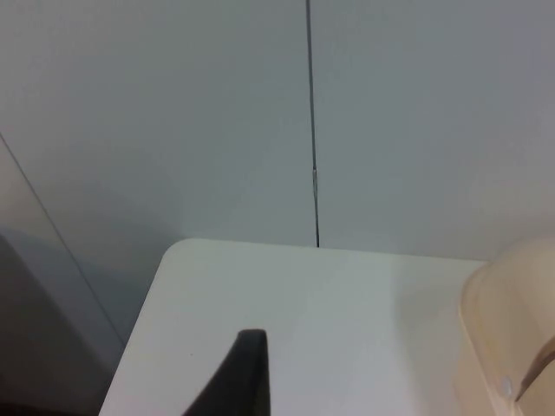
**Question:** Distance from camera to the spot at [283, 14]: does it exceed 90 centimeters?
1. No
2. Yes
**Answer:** 1

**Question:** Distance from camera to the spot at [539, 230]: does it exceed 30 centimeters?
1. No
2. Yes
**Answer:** 2

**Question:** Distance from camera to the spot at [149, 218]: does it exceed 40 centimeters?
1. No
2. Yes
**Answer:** 2

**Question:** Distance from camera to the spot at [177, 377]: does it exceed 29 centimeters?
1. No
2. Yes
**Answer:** 2

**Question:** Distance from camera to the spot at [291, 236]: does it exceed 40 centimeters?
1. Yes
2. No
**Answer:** 1

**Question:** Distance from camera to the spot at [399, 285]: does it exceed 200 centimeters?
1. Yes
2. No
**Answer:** 2

